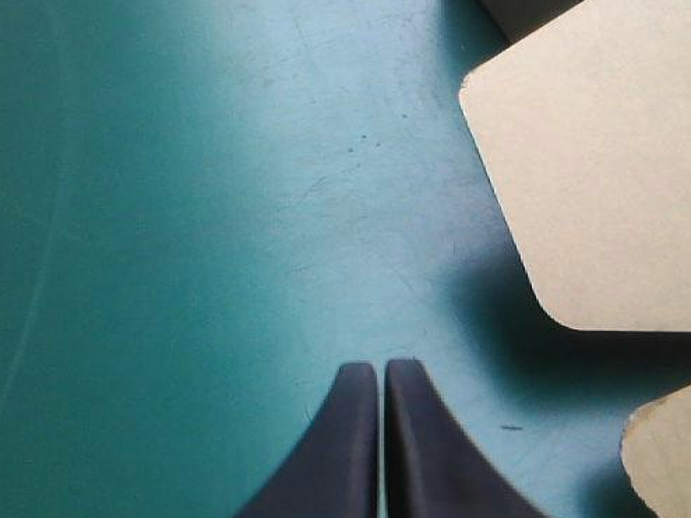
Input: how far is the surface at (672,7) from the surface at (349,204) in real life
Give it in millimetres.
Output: 188 millimetres.
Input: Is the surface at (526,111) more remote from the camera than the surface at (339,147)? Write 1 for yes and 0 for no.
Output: 0
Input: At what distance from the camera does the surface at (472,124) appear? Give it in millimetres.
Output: 303 millimetres.
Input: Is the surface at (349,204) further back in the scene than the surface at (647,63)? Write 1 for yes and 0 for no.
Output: 1
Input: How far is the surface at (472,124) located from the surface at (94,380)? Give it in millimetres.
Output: 211 millimetres.
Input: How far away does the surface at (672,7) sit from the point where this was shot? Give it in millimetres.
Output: 320 millimetres.
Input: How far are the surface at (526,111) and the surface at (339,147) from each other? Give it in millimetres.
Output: 134 millimetres.
